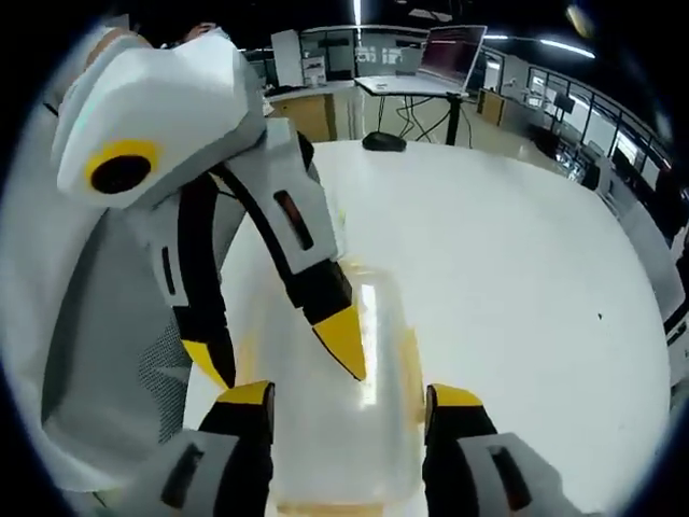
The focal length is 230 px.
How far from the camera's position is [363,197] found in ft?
1.14

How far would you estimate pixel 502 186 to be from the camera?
14.59 inches

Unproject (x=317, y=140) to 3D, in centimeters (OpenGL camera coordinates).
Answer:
(-23.7, 110.1, -161.3)

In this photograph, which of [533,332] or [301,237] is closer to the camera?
[301,237]

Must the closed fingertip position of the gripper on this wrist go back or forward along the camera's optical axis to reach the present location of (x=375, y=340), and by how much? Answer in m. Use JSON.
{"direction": "forward", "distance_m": 0.086}

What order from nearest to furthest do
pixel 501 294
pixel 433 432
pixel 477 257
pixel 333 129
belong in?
pixel 433 432 < pixel 501 294 < pixel 477 257 < pixel 333 129

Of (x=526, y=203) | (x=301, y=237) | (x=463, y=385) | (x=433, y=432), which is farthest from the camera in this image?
(x=526, y=203)

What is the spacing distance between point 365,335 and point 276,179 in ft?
0.57

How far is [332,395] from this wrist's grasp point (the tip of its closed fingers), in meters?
0.08

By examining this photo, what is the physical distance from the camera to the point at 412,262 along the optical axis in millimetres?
266

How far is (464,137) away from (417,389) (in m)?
3.09

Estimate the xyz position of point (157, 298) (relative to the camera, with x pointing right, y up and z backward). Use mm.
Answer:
(-237, -30, -212)

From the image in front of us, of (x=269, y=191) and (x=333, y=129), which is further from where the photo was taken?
(x=333, y=129)

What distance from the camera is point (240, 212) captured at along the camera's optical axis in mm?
353

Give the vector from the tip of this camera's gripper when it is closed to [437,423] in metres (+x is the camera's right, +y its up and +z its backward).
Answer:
(0.023, 0.000, 0.062)

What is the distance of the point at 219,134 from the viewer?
55 mm

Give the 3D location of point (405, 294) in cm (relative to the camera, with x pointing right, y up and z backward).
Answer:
(6.5, -2.1, -24.2)

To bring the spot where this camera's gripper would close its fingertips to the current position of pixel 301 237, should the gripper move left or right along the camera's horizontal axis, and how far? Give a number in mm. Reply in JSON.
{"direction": "left", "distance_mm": 30}

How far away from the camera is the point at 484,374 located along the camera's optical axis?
0.594ft

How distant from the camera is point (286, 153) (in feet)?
0.26

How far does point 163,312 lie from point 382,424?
0.28 meters

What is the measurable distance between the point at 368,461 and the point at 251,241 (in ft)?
1.00

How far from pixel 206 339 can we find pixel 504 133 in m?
4.48

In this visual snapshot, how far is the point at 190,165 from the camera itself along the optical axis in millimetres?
63

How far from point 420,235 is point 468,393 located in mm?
241

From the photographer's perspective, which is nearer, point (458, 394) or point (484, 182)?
point (458, 394)

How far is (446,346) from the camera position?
204 millimetres
